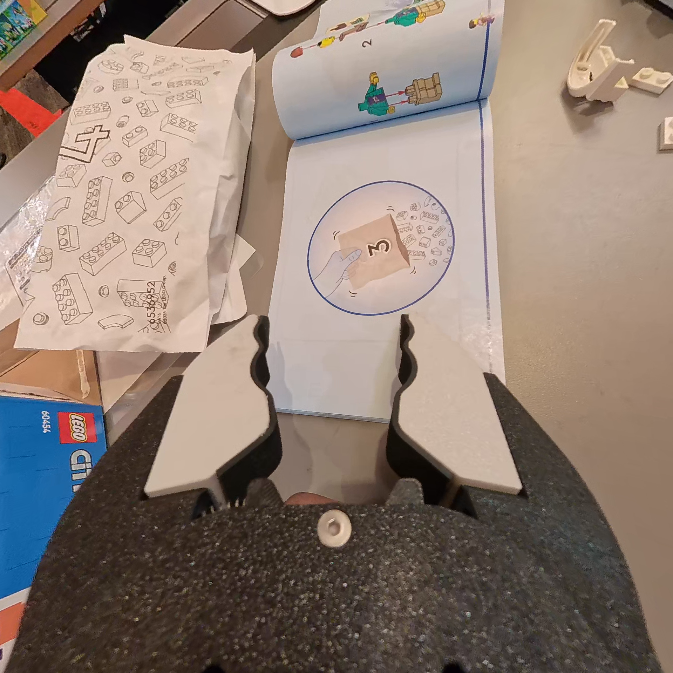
(1) The spot at x=100, y=401 closer than 5 inches to the lens? Answer yes or no.
Solution: No
(2) Determine whether the spot at x=174, y=35 or the spot at x=297, y=37 is closer to the camera.
Solution: The spot at x=297, y=37
(3) Camera distance of the spot at x=375, y=436, in inches?
Solution: 5 inches
(4) how far between the spot at x=182, y=210 and the spot at x=174, y=35
[inches]
Solution: 12 inches
(5) Can you tell how far the spot at x=616, y=155 is from the camera, in inches?
Solution: 6 inches
(6) Can you tell how far the spot at x=483, y=235 is from the camera, in inches?
Solution: 6 inches
(7) what's the real distance the spot at x=375, y=436 to the spot at x=297, y=37
[inches]
Solution: 13 inches
(8) How far is the spot at x=182, y=210 from me, looking through this camera, in inches?
Solution: 7 inches
